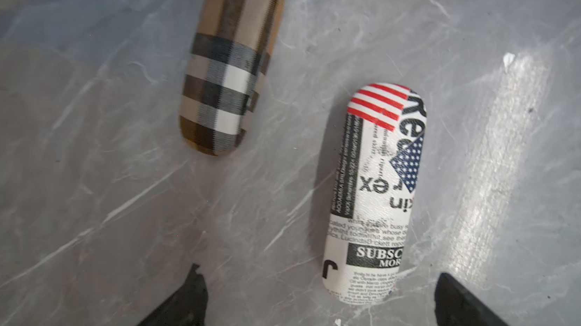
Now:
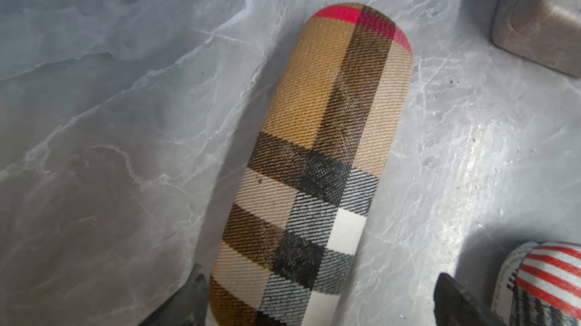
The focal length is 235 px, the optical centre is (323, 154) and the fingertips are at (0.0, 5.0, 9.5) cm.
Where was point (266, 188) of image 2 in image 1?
[196, 61]
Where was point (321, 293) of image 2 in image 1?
[224, 111]
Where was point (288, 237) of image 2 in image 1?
[205, 83]
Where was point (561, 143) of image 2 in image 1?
[402, 23]
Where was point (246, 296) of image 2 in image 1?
[190, 117]
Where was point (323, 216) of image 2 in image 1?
[220, 70]
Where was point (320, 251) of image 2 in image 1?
[220, 88]
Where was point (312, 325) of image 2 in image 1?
[222, 129]
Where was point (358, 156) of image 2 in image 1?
[237, 35]
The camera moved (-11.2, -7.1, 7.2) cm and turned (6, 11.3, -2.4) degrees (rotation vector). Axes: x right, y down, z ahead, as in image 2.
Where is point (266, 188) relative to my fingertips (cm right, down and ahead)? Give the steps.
Match in image 1: (196, 61)
Lens distortion: small
Corrected for the turn = (196, 61) rotated by (-6, -11.3, 2.4) degrees = (139, 71)
Parallax in x = 139 - 266 = -127 px
Pixels from centre = 139 - 323 = -184 px
Depth = (focal length * move right - pixels from centre * move ahead) / parallax = (235 * (-11.2) - (-184) * 7.2) / (-127) = (-2632 - (-1324.8)) / (-127) = -1307.2 / (-127) = 10.3 cm
Right of the camera = (x - centre x) * depth / focal length = (266 - 323) * 10.3 / 235 = -2.5 cm
Down from the camera = (y - centre y) * depth / focal length = (188 - 154) * 10.3 / 235 = 1.5 cm
Offset = (right, down, depth) - fingertips = (-2.5, 1.5, 10.3) - (0.0, 5.0, 9.5) = (-2.5, -3.5, 0.8) cm
Between the fingers? no
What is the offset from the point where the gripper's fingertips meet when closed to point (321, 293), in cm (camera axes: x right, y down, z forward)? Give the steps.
Match in image 1: (224, 111)
Lens distortion: small
Corrected for the turn = (224, 111) rotated by (-6, -11.3, 2.4) degrees = (167, 127)
Parallax in y = 127 - 293 = -166 px
Pixels from centre = 127 - 154 = -27 px
Depth = (focal length * move down - pixels from centre * move ahead) / parallax = (235 * (-7.1) - (-27) * 7.2) / (-166) = (-1668.5 - (-194.4)) / (-166) = -1474.1 / (-166) = 8.9 cm
Right of the camera ~ -0.1 cm
Down from the camera ~ 5.0 cm
Offset = (right, down, depth) - fingertips = (-0.1, 5.0, 8.9) - (0.0, 5.0, 9.5) = (-0.1, 0.0, -0.6) cm
Between the fingers? yes
